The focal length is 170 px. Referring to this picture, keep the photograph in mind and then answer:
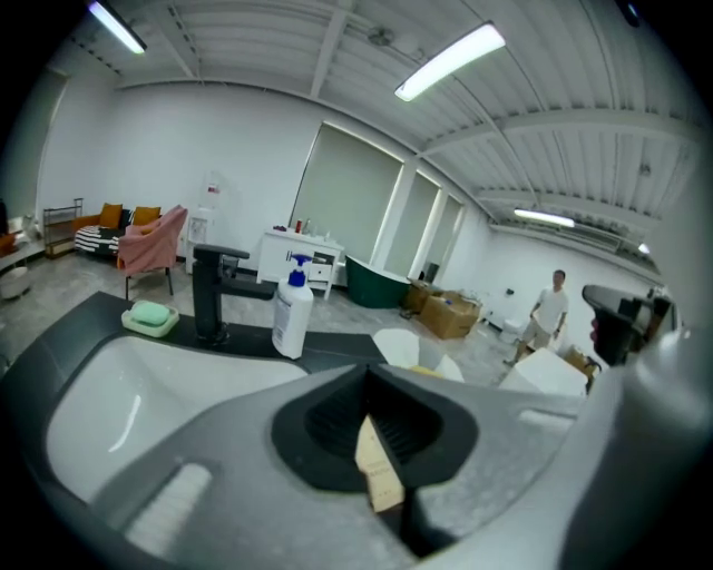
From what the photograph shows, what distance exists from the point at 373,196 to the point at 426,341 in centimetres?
233.9

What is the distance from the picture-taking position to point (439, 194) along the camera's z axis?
303.5 cm

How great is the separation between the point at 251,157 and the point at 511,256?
219.83 inches

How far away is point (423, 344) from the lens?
56.94 inches

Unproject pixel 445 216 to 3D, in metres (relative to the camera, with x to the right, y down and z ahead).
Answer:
(1.796, -1.457, 3.319)

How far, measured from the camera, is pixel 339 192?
239.3cm

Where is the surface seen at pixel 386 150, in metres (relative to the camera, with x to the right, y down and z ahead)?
(0.389, -2.204, 2.362)

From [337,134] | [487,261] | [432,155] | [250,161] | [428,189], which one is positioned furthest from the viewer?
[487,261]

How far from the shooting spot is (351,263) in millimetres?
2296

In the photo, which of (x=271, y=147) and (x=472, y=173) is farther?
(x=472, y=173)

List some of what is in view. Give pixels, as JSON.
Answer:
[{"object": "person", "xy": [549, 312]}]

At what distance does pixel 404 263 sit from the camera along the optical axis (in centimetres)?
337.6

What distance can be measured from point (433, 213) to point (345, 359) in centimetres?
354.0

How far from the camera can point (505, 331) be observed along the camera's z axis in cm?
290.4

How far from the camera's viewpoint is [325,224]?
8.219 ft

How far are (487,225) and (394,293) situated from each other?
3.40 meters

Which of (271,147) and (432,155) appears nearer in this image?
(271,147)

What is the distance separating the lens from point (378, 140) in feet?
7.32
